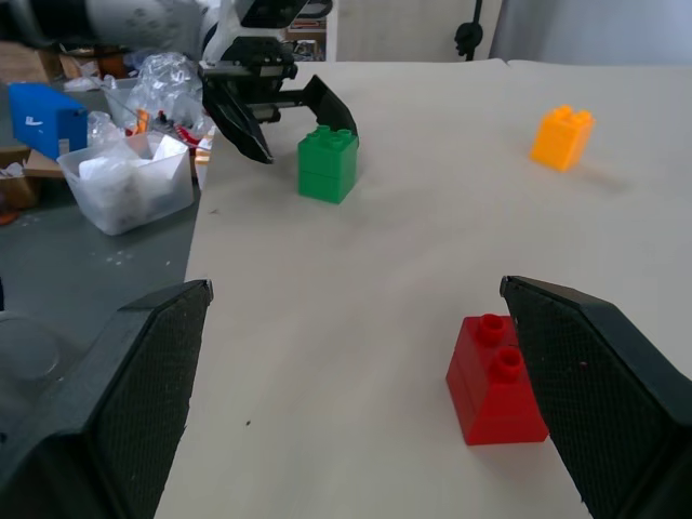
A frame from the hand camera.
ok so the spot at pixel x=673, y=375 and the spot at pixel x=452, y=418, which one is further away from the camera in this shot The spot at pixel x=452, y=418.
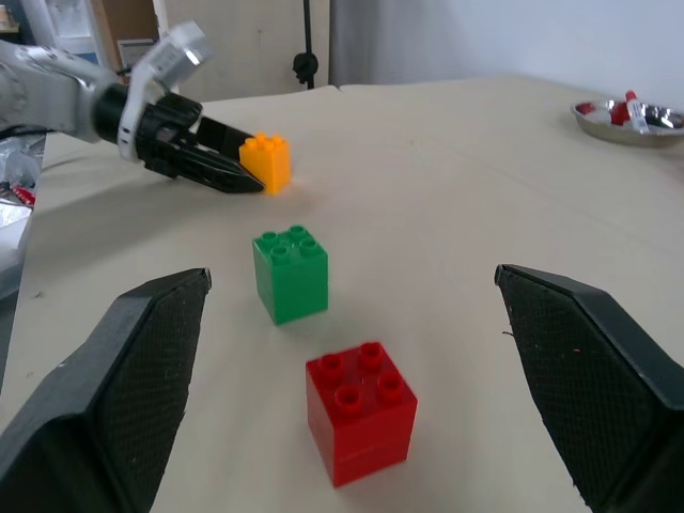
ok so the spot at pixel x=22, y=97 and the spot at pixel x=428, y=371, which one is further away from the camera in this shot The spot at pixel x=22, y=97.
